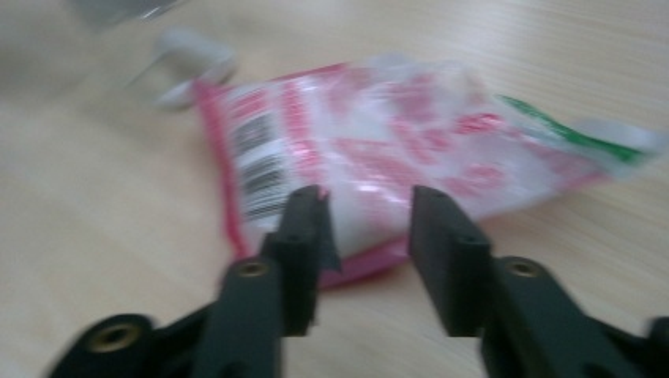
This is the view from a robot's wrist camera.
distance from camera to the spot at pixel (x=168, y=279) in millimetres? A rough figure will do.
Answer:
165 millimeters.
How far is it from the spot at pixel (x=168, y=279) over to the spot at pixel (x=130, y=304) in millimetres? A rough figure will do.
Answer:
19 millimeters.
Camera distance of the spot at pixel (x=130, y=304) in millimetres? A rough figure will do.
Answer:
158 millimeters.
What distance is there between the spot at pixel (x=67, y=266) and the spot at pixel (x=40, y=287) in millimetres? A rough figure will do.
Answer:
13 millimeters.
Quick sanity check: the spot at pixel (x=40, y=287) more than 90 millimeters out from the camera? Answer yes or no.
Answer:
Yes.
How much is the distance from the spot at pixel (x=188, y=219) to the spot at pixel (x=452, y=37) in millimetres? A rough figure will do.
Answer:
251 millimeters.
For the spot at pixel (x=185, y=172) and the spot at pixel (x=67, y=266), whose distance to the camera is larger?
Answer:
The spot at pixel (x=185, y=172).
